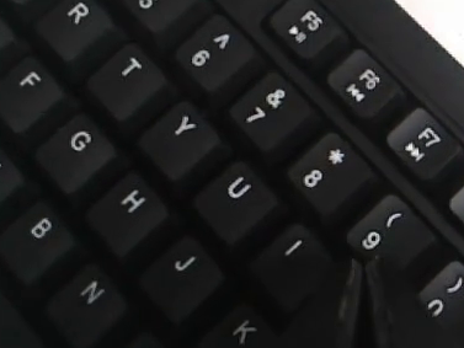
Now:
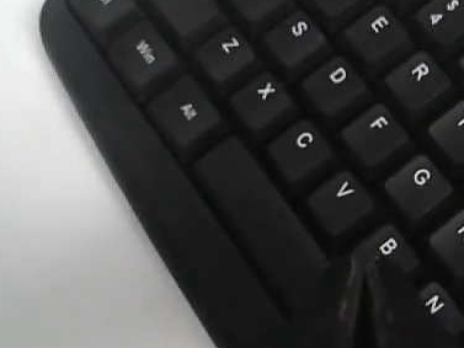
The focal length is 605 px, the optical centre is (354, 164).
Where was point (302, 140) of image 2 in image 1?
out of view
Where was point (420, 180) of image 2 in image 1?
[76, 144]
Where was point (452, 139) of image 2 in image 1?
[114, 92]
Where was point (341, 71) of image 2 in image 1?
out of view
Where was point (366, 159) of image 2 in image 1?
[12, 124]
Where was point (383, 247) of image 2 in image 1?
[32, 229]
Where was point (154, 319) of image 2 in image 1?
out of view
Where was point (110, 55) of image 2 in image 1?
out of view
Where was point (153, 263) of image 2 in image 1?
out of view
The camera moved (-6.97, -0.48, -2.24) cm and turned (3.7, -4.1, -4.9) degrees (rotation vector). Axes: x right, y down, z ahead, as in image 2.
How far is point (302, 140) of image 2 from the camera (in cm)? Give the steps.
In image 1: out of view, so can't triangulate
Depth ~ 17.0 cm
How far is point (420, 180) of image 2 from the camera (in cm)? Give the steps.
In image 1: (76, 144)
Lens distortion: small
With the camera's turn undone = (76, 144) rotated by (-3.7, 4.1, 4.9) degrees = (128, 162)
Parallax in x = 128 - 420 = -292 px
Pixels from centre = 128 - 354 = -226 px
Depth = (focal length * move right - pixels from centre * move ahead) / parallax = (605 * (-6.97) - (-226) * (-2.24)) / (-292) = (-4216.85 - 506.24) / (-292) = -4723.09 / (-292) = 16.2 cm
